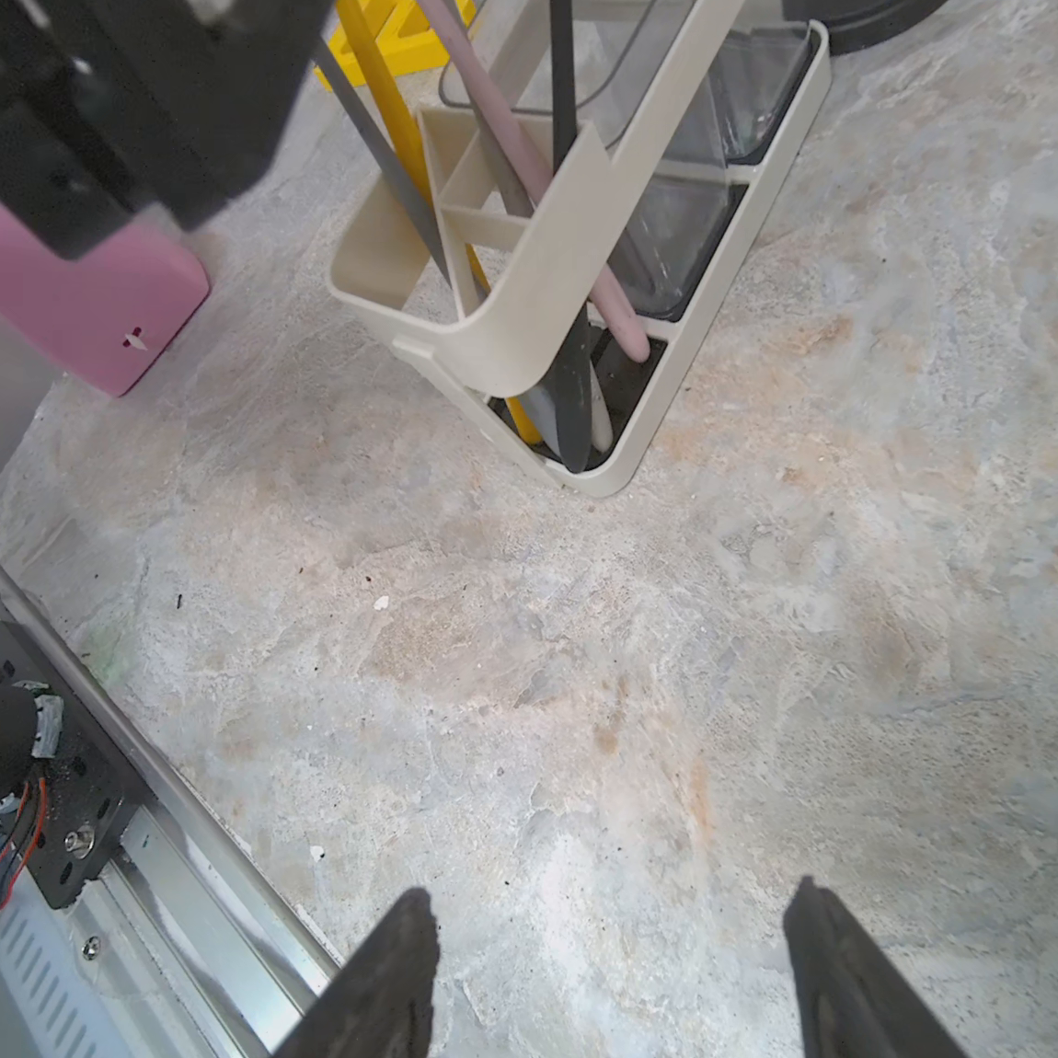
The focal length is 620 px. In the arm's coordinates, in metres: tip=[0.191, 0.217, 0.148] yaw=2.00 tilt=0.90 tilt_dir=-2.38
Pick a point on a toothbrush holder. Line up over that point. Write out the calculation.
Toothbrush holder: pixel (551, 292)
Spot straight below the gripper: (768, 862)
Error right in the picture ≈ -0.037 m
Error up in the picture ≈ 0.157 m
Picture right, in the arm's axes = (cos(yaw), sin(yaw)) = (cos(2.00), sin(2.00)) = (-0.416, 0.909)
Picture up, in the arm's axes = (-sin(yaw), cos(yaw)) = (-0.909, -0.416)
Move = error right * picture right + error up * picture up = -0.037 * (-0.416, 0.909) + 0.157 * (-0.909, -0.416) = (-0.127, -0.099) m
New position = tip + move = (0.191, 0.217) + (-0.127, -0.099) = (0.064, 0.118) m
Length of the move = sqrt((-0.127)^2 + (-0.099)^2) = 0.161 m
Lined up before moving (within 0.02 m)? 0.161 >= 0.02, so no
